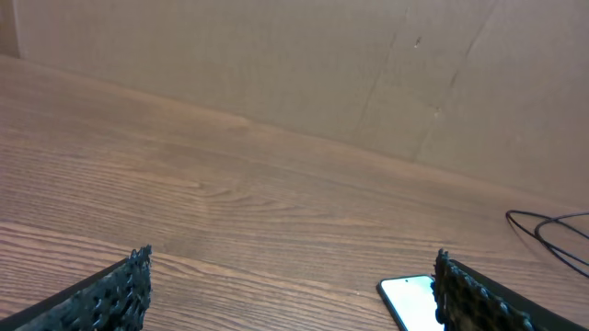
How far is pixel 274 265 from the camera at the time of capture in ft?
1.027

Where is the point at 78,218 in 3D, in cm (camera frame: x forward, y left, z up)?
(29.5, 21.6, -5.2)

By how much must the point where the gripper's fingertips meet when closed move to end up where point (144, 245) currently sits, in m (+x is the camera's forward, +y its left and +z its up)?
(0.194, 0.147, -0.043)

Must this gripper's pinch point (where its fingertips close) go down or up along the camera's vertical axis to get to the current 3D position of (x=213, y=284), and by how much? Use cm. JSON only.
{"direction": "down", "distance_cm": 7.5}

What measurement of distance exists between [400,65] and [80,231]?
55.9cm

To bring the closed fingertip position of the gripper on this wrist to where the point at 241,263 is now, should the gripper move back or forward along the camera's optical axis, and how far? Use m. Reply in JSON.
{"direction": "forward", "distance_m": 0.208}

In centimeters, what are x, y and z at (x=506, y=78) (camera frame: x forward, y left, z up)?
(57.7, -41.1, 17.1)

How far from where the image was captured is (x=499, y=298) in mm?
69

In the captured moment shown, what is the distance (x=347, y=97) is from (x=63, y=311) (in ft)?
1.909

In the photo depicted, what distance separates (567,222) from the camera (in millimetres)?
605

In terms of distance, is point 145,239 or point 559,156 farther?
point 559,156

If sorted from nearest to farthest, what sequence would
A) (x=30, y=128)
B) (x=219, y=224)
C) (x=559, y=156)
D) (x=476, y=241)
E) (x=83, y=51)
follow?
(x=219, y=224) → (x=30, y=128) → (x=476, y=241) → (x=83, y=51) → (x=559, y=156)

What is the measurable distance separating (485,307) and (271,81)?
1.832ft

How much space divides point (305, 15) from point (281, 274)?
44.5 cm

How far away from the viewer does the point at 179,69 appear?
1.890 ft

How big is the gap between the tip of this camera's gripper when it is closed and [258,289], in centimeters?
20.8

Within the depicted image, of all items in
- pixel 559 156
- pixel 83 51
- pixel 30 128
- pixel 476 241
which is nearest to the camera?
pixel 30 128

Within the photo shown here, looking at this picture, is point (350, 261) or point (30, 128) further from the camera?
point (30, 128)

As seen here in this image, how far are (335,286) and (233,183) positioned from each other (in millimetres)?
193

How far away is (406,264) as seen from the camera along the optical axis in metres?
0.368

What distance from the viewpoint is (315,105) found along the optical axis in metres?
0.605

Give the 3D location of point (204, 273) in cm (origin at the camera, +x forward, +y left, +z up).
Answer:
(28.2, 8.6, -10.2)

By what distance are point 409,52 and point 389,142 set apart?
18.1cm

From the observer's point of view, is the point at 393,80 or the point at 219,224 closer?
the point at 219,224

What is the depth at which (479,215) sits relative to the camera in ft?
1.733

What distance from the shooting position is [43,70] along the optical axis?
0.552 metres

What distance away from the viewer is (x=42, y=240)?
265 mm
